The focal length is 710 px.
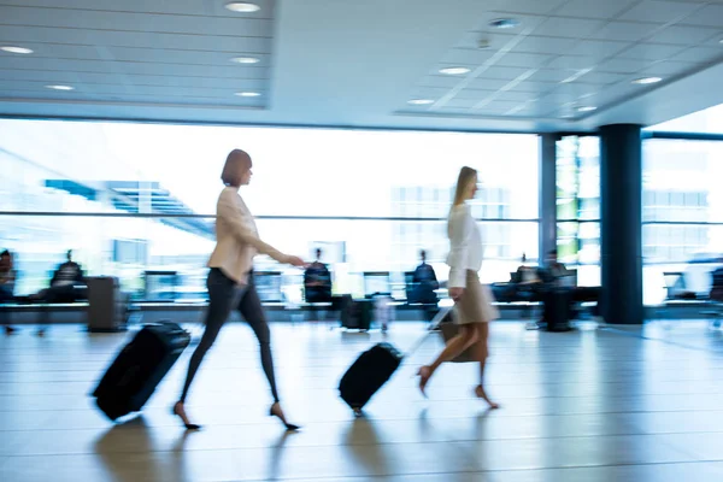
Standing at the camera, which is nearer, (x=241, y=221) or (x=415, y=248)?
(x=241, y=221)

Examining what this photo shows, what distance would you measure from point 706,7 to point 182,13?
216 inches

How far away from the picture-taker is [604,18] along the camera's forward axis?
25.1 feet

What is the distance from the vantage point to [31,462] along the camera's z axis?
3.84m

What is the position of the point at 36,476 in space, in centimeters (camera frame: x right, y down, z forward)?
(-164, 119, 357)

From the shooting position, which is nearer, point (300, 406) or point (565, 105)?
point (300, 406)

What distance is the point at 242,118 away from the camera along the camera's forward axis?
13.7 m

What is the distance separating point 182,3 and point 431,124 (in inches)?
300

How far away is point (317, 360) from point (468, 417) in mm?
3376

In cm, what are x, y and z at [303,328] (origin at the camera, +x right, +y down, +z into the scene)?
(-104, 156, 1259)

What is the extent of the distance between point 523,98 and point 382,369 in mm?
7700

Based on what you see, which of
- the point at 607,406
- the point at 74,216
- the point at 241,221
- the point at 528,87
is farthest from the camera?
the point at 74,216

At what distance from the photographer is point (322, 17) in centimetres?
754

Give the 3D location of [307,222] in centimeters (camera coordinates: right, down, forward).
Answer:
(-113, -39, 1485)

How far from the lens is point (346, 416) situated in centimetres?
505

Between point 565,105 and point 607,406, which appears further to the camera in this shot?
point 565,105

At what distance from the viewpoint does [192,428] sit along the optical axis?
4.61m

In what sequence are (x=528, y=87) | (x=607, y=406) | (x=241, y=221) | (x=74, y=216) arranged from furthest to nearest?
(x=74, y=216) → (x=528, y=87) → (x=607, y=406) → (x=241, y=221)

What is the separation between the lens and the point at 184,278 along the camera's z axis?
14.4m

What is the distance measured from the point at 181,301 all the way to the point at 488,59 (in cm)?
816

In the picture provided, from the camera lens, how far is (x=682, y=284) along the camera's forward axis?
574 inches

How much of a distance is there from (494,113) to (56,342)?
8.38 metres

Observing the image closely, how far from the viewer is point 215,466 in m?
3.75
